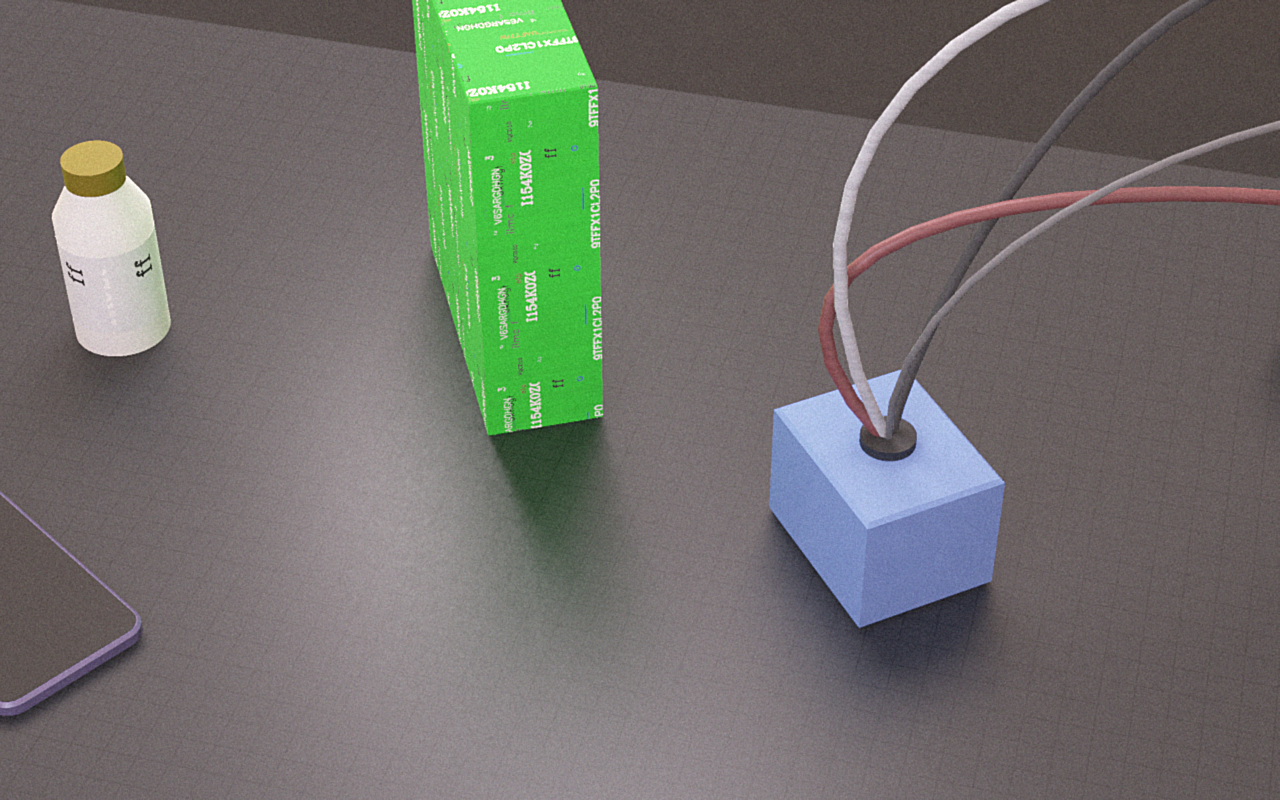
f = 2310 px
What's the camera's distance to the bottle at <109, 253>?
around 1139 mm

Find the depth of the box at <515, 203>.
around 1048 mm

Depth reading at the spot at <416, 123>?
around 1341 mm

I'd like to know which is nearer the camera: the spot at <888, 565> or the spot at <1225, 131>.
the spot at <888, 565>

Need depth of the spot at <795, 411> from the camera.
around 1049 mm

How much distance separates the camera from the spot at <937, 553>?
around 1025 mm

